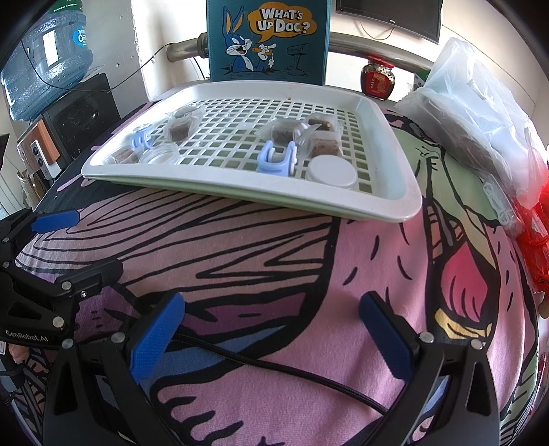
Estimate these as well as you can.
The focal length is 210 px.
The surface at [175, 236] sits 139 millimetres from the camera.
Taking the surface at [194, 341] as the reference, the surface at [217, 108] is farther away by 157 millimetres.
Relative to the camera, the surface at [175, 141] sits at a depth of 197 millimetres.
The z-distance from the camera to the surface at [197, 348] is 95 millimetres.
